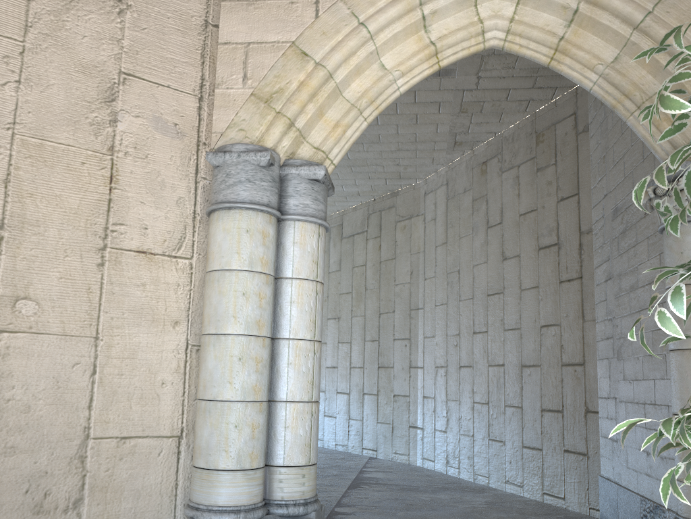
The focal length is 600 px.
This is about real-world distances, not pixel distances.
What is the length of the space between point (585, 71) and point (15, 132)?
84.1 inches

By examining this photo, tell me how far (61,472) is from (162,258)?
82 centimetres

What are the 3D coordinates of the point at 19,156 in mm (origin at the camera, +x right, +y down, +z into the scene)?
(-1111, -446, 2040)

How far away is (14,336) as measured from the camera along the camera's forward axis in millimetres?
1970

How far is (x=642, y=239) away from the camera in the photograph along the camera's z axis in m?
3.56

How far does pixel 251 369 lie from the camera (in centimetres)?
212

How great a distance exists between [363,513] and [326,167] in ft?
9.06

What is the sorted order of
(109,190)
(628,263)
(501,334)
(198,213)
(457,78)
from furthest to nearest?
(501,334)
(457,78)
(628,263)
(198,213)
(109,190)

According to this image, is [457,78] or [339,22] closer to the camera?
[339,22]

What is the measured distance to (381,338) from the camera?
754 cm

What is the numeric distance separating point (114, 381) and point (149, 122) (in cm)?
99

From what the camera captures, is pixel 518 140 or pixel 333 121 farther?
pixel 518 140

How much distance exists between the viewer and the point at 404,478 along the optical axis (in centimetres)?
583

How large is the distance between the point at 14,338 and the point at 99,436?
1.44 ft

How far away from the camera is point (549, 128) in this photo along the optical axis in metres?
5.14

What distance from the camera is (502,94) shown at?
5.06m

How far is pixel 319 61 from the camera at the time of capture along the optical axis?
2.31 meters

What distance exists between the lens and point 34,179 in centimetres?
206

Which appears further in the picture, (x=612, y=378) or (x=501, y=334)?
(x=501, y=334)

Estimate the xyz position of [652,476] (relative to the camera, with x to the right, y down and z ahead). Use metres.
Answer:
(1.73, 1.06, 3.37)

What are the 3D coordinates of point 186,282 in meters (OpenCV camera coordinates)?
(-0.62, -0.02, 2.33)

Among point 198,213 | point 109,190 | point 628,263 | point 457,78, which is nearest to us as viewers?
point 109,190

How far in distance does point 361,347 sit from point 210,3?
226 inches
